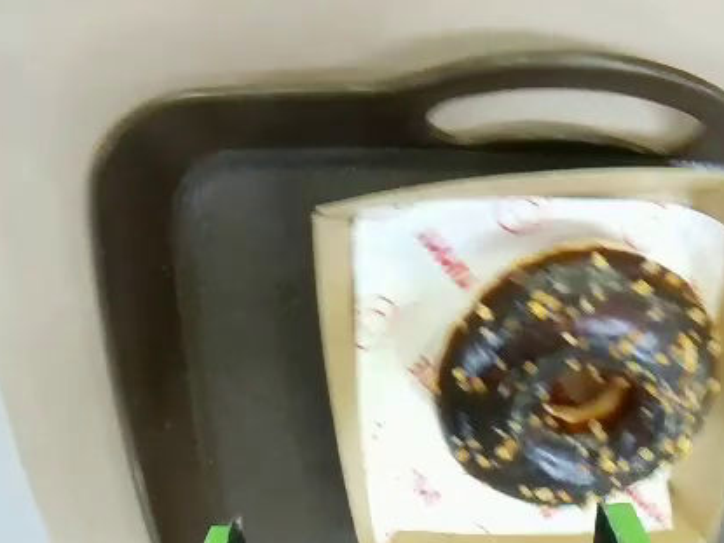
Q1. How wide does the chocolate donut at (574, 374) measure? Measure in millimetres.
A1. roughly 90 mm

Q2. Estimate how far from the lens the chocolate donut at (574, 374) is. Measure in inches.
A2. roughly 7.5 in

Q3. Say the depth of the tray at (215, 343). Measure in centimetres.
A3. roughly 20.9 cm

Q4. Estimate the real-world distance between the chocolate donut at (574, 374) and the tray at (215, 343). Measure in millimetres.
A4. roughly 121 mm

